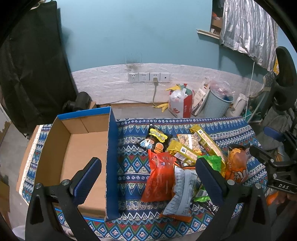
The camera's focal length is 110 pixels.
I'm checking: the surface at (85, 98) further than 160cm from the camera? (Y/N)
N
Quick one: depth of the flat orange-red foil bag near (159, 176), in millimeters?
Close to 263mm.
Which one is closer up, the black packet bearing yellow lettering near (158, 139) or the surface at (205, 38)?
It's the black packet bearing yellow lettering near (158, 139).
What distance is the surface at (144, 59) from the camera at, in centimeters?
That's 73.8cm.
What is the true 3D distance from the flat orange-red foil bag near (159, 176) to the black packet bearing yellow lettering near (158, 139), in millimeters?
Looks like 120mm.
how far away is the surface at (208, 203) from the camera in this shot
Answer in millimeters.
225mm.
